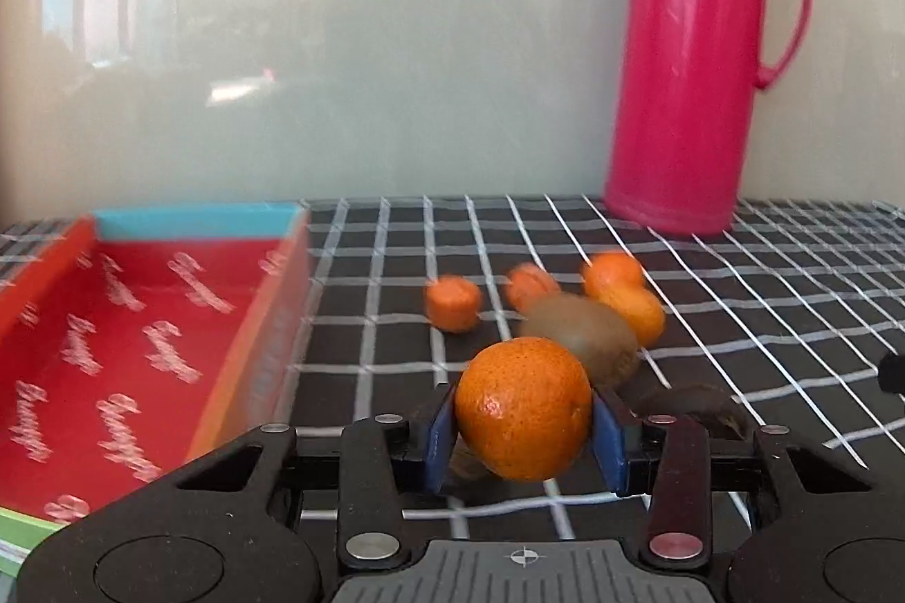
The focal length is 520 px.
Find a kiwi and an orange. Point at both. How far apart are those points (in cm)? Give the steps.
Kiwi: pixel (592, 330), depth ≈ 23.3 cm
Orange: pixel (523, 395), depth ≈ 11.8 cm
Gap in the image plane ≈ 3.1 cm
Depth gap = 23.3 − 11.8 = 11.5 cm
Distance = √(gap in the image plane² + depth gap²) = √(3.1² + 11.5²) = 11.9 cm
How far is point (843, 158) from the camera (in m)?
0.598
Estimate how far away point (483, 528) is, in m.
0.178
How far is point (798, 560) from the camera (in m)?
0.053
